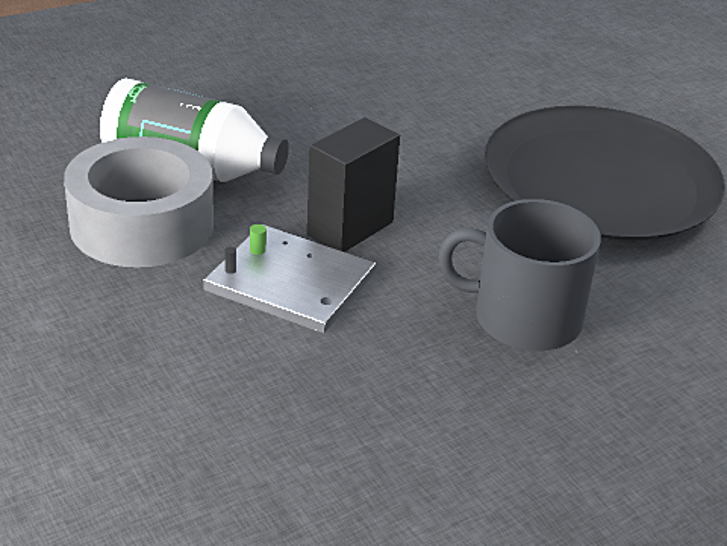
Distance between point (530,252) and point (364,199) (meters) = 0.14
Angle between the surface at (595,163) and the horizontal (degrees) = 0
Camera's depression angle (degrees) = 37
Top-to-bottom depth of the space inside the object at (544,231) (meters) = 0.08
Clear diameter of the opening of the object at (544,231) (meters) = 0.07
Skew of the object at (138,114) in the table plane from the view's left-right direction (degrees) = 20
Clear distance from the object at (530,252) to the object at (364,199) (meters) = 0.09
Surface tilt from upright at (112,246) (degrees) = 0
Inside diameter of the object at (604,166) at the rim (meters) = 0.21
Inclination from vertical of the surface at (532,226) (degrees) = 0
